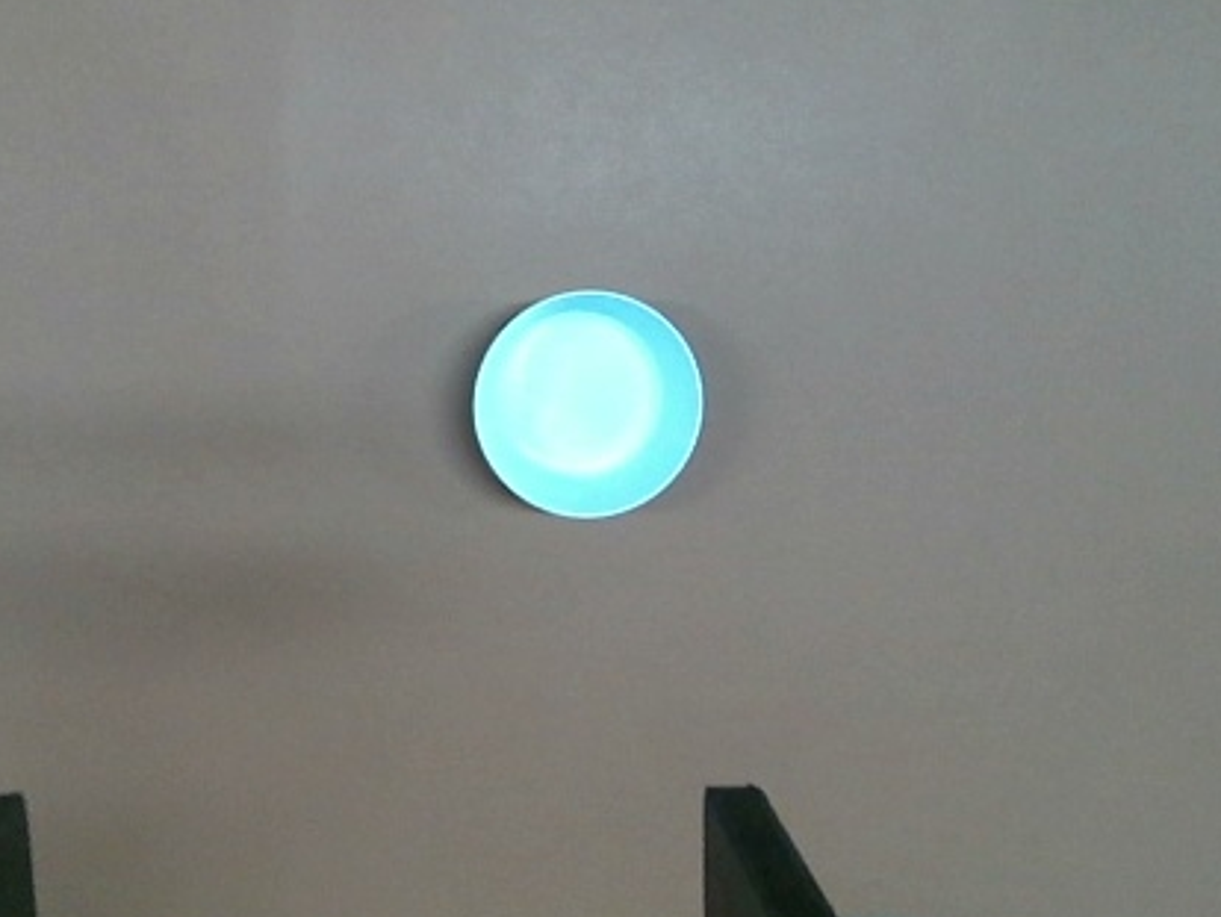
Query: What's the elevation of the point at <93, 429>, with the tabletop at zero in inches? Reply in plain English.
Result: It's 0.0 inches up.
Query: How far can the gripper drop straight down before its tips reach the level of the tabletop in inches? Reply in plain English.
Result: I'd estimate 18.9 inches.
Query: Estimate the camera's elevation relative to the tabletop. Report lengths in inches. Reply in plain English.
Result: It's 25.0 inches up.
